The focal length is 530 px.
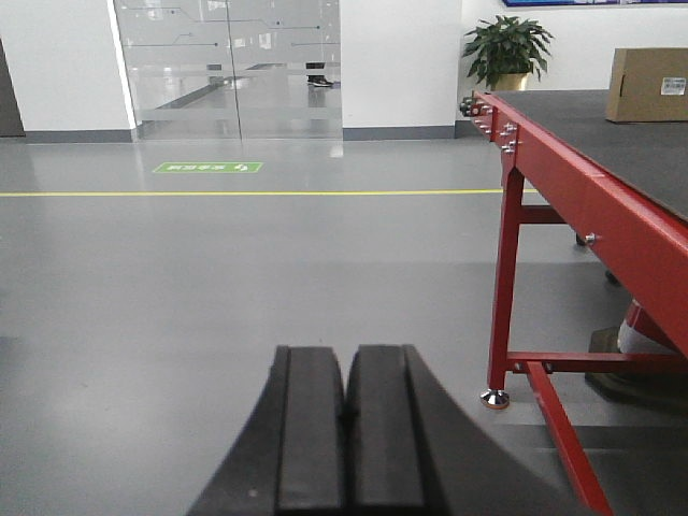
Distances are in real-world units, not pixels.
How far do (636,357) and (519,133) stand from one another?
0.67 meters

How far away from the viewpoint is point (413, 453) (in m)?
0.09

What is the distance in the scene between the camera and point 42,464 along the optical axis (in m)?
1.31

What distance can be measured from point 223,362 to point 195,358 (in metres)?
0.10

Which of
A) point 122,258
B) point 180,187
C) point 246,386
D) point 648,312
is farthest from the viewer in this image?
point 180,187

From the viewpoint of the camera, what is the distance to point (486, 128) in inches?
58.15

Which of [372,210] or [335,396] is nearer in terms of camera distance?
[335,396]

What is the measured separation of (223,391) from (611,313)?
4.271 feet

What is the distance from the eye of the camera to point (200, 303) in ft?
6.50

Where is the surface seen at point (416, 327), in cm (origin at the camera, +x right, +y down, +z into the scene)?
(24.9, 29.1, 179.2)

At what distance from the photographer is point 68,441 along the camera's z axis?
1.38m

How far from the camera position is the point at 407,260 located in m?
2.25

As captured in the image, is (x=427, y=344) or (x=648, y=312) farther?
(x=427, y=344)

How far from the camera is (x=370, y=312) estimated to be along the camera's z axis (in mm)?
1885

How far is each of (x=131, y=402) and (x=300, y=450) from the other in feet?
5.18

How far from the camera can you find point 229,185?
10.899 ft

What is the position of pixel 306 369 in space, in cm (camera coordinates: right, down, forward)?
(-0.7, 2.6, 10.8)

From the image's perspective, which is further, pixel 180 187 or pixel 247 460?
pixel 180 187

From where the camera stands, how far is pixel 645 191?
0.71 m

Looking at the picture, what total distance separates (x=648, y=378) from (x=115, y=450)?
1.40 m

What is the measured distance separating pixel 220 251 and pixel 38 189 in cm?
168.3

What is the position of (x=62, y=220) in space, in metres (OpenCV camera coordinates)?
(-1.464, -0.104, 2.832)

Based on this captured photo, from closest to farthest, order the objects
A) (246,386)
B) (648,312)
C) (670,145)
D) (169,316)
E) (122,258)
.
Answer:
(648,312), (670,145), (246,386), (169,316), (122,258)
